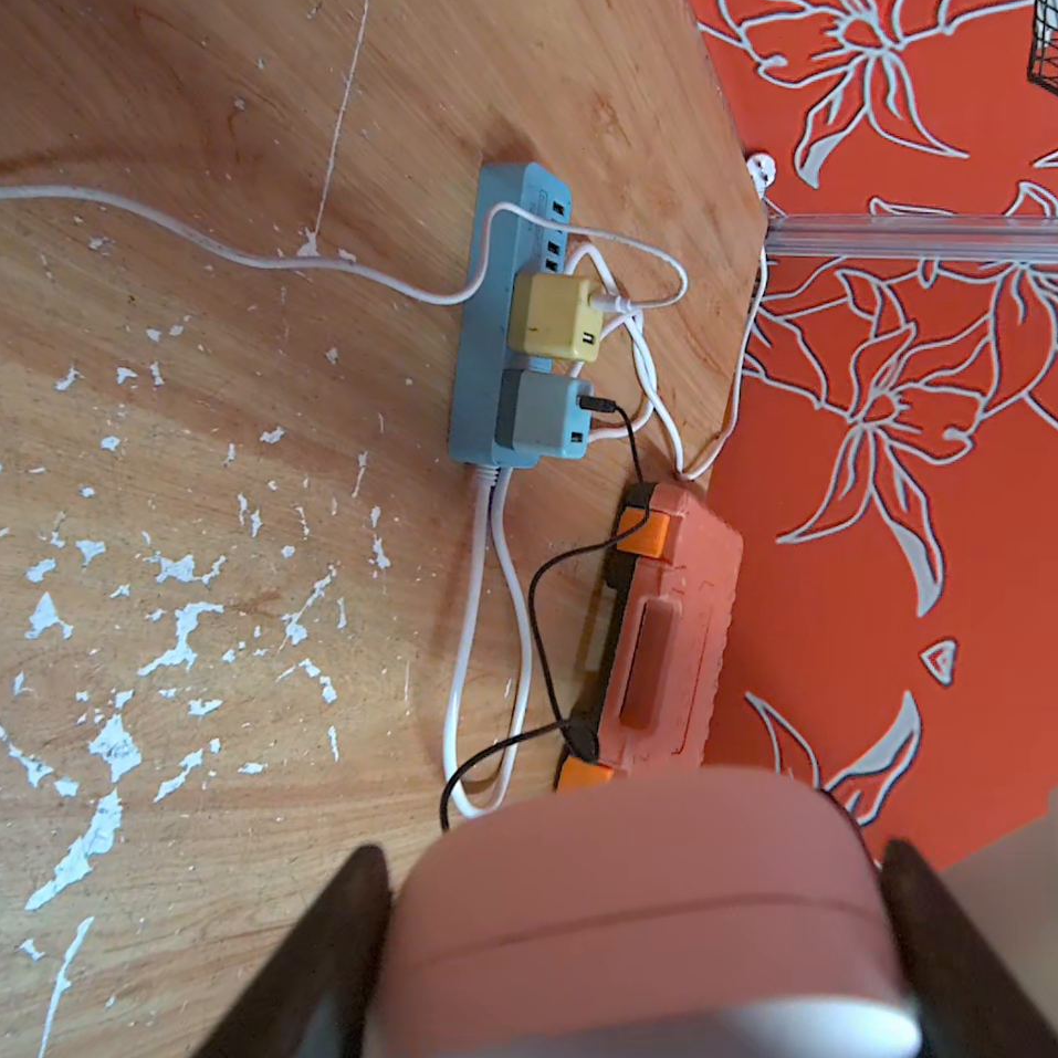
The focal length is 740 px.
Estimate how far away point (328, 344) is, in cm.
33.9
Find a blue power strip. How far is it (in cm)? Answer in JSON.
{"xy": [532, 186], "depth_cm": 41.0}
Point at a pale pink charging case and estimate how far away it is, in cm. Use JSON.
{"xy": [642, 977], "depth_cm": 6.6}
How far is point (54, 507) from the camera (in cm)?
24.7
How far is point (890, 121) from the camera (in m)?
0.740
